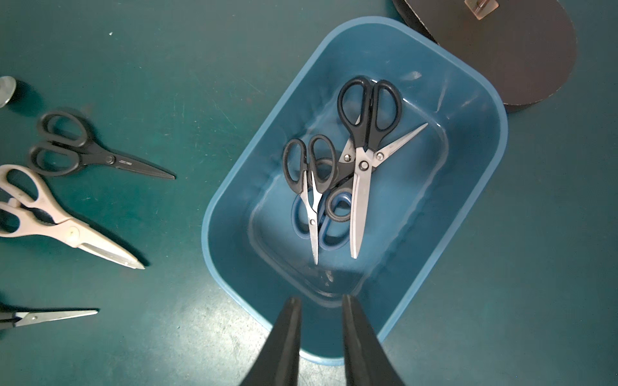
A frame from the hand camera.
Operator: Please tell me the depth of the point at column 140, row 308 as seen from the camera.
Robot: 23.7 centimetres
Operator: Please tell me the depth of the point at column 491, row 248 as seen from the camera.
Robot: 22.3 centimetres
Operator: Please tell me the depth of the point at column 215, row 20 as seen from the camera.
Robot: 26.9 centimetres
